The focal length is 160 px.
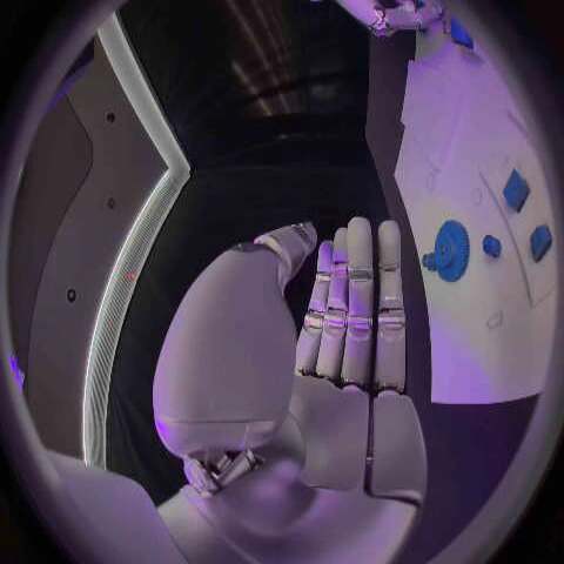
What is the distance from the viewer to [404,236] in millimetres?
309

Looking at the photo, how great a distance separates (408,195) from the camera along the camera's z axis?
25.7 cm

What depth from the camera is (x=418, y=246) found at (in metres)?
0.231

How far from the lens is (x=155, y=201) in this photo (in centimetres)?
109.6

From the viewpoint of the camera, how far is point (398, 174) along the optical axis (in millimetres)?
292

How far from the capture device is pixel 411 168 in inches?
8.82
